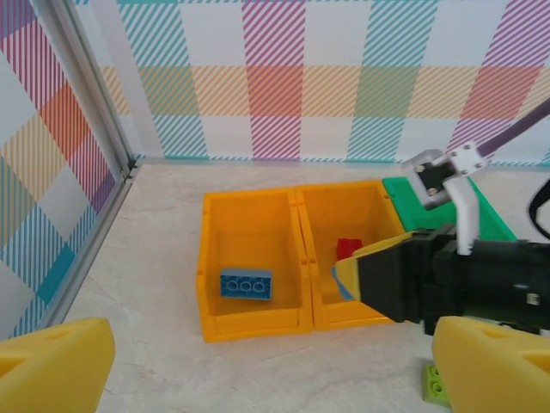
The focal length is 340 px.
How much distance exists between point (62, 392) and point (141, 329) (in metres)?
0.36

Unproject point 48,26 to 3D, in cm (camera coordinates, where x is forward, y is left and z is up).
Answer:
(45.7, 30.3, 24.8)

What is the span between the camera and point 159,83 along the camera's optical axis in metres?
0.55

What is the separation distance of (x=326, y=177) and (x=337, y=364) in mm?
317

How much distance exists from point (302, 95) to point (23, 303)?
1.627 ft

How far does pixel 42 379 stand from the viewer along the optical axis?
0.217 feet

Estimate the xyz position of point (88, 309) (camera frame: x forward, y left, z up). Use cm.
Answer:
(42.2, 22.8, -12.8)

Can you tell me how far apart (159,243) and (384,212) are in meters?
0.32

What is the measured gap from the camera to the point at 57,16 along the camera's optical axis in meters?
0.46

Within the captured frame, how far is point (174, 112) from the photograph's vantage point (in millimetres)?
584

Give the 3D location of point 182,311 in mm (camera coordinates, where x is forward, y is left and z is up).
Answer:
(417, 109, -128)

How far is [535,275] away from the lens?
0.20 meters

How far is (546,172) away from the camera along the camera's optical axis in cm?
57.7

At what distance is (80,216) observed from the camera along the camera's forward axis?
549 millimetres

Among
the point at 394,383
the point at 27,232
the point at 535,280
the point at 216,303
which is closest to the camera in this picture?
the point at 535,280

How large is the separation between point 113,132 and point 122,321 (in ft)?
1.14

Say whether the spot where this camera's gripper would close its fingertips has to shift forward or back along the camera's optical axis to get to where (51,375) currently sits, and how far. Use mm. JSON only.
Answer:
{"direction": "back", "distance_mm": 24}

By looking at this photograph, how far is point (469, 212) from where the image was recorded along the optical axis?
22.8cm

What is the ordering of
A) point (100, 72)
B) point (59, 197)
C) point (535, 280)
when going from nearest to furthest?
point (535, 280), point (59, 197), point (100, 72)

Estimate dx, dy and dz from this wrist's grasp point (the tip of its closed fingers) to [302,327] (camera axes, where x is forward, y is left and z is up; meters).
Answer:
(0.271, -0.034, -0.094)

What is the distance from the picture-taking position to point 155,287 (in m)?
0.44

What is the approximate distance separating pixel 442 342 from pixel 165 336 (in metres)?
0.37

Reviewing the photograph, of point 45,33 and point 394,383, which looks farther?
point 45,33

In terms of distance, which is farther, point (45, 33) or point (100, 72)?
point (100, 72)

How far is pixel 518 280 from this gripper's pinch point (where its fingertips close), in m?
0.19

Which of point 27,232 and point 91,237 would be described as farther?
point 91,237

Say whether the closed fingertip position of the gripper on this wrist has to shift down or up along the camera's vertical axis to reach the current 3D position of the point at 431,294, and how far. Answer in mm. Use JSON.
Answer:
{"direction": "down", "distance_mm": 25}
